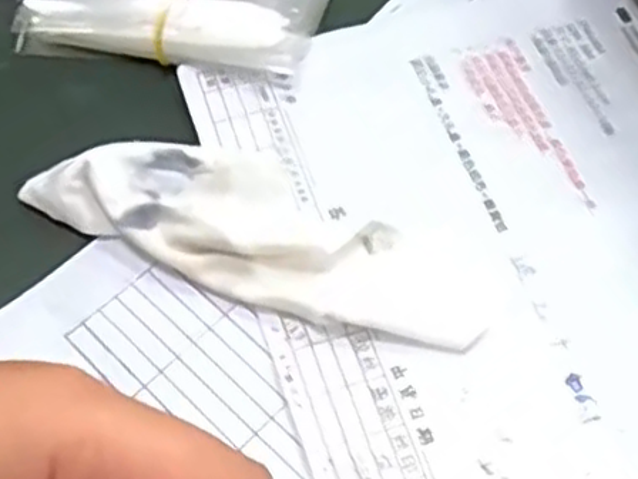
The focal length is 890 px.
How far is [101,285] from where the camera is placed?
296 millimetres

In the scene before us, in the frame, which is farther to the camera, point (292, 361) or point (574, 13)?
point (574, 13)

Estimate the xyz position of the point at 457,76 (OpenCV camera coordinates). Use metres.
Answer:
(0.053, -0.062, 0.347)

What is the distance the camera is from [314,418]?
0.906 ft

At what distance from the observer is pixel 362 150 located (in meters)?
0.323

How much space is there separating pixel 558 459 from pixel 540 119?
0.417 feet

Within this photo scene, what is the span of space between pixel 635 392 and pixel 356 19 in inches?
6.89

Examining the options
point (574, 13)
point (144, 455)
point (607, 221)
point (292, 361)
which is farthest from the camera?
point (574, 13)

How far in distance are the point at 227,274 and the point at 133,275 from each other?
0.108 ft

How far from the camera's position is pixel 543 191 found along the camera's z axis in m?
0.320

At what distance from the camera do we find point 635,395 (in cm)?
28.7

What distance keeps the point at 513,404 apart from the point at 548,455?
18 millimetres

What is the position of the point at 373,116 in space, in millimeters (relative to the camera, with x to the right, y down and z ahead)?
(20, -45, 332)

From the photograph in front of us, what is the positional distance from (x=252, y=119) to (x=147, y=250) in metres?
0.067

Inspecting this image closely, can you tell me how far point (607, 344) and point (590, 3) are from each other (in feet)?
0.482

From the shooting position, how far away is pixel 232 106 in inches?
13.00

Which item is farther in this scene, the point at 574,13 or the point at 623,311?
the point at 574,13

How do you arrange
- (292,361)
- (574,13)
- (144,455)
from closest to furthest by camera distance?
1. (144,455)
2. (292,361)
3. (574,13)

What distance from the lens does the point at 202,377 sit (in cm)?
28.2

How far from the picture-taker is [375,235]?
303 millimetres

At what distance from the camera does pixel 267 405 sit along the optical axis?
10.92 inches

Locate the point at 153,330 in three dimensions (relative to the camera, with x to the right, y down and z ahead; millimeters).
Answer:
(-54, 30, 290)
